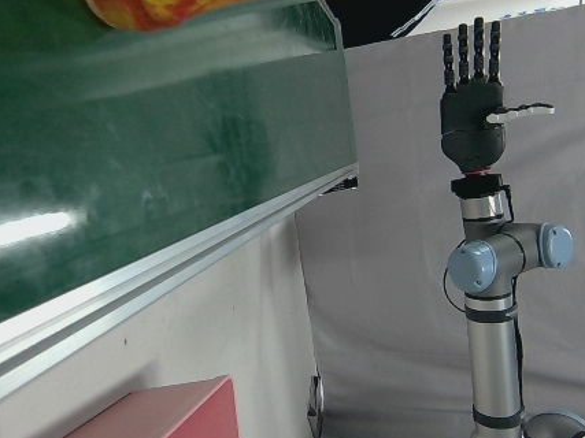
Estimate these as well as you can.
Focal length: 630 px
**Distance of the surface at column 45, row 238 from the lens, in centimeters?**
The surface at column 45, row 238 sits about 17.6 cm away.

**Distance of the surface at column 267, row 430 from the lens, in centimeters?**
The surface at column 267, row 430 sits about 112.6 cm away.

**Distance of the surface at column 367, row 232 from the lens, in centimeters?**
The surface at column 367, row 232 sits about 155.6 cm away.

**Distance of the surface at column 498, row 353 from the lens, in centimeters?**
The surface at column 498, row 353 sits about 105.4 cm away.

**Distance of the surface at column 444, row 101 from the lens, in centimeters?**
The surface at column 444, row 101 sits about 117.5 cm away.

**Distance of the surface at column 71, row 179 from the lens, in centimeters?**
The surface at column 71, row 179 sits about 19.2 cm away.

